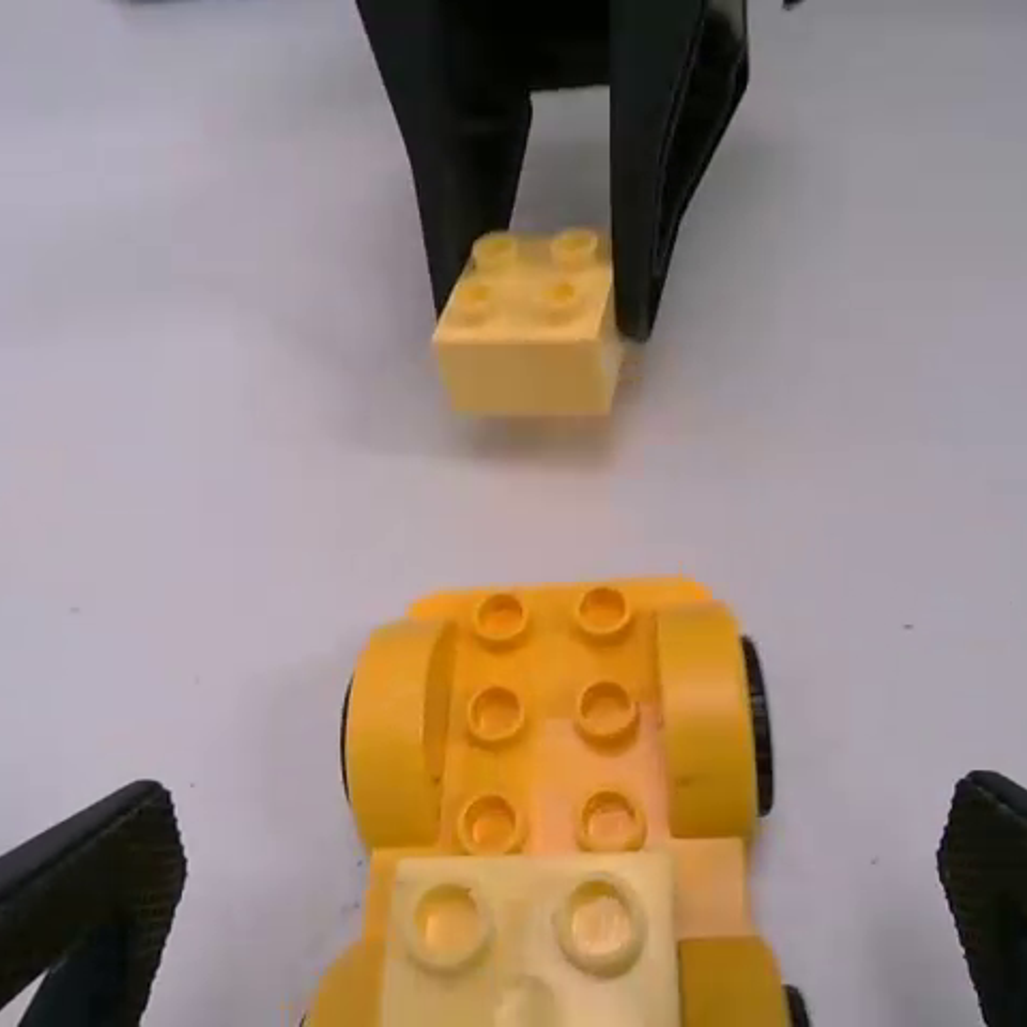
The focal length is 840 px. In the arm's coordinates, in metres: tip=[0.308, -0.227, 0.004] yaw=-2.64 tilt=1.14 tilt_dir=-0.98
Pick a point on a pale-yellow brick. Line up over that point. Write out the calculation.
Pale-yellow brick: at (527, 961)
Going straight down, the gripper lands at: (570, 836)
Gap right in the picture: about -0.005 m
Gap up in the picture: about -0.013 m
Picture right, in the arm's axes = (cos(yaw), sin(yaw)) = (cos(-2.64), sin(-2.64)) = (-0.877, -0.481)
Picture up, in the arm's axes = (-sin(yaw), cos(yaw)) = (0.481, -0.877)
Move = gap right * picture right + gap up * picture up = -0.005 * (-0.877, -0.481) + (-0.013) * (0.481, -0.877) = (-0.002, 0.014) m
New position = tip + move = (0.308, -0.227) + (-0.002, 0.014) = (0.306, -0.213) m
Length of the move = sqrt((-0.002)^2 + 0.014^2) = 0.014 m
Lined up already (within 0.02 m)? 0.014 < 0.02, so yes
